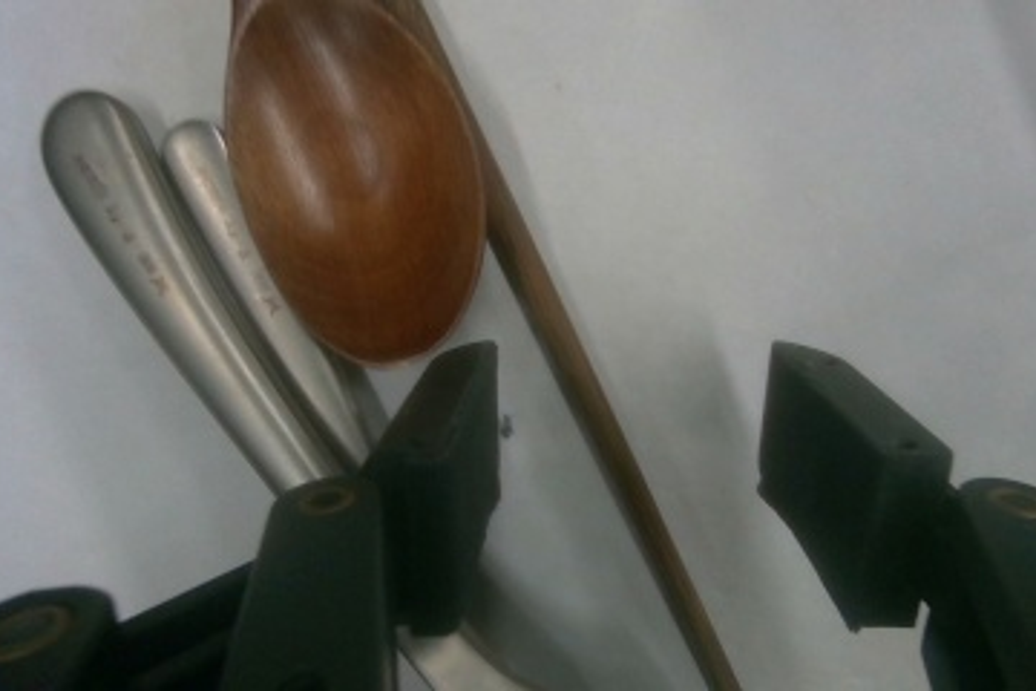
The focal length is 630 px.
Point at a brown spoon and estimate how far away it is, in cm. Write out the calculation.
Position in the image: (352, 154)
Endpoints: (239, 194), (472, 155)
Size in the image = √((472 - 239)² + (194 - 155)²) = 236 px
Physical size ≈ 3.7 cm
Depth = focal length × physical size / size in the image = 630 × 3.7 / 236 = 9.9 cm
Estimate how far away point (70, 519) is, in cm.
11.7
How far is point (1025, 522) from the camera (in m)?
0.06
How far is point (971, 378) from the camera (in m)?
0.12
